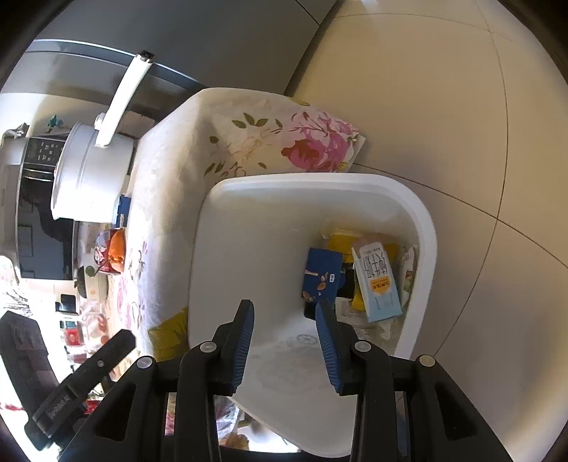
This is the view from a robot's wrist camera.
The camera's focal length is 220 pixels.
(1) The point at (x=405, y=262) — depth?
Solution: About 27.4cm.
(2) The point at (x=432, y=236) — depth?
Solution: About 9.6cm.
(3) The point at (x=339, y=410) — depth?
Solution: About 17.3cm.
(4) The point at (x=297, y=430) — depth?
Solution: About 14.5cm.
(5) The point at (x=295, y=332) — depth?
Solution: About 35.4cm.
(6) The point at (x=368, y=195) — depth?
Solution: About 12.6cm.
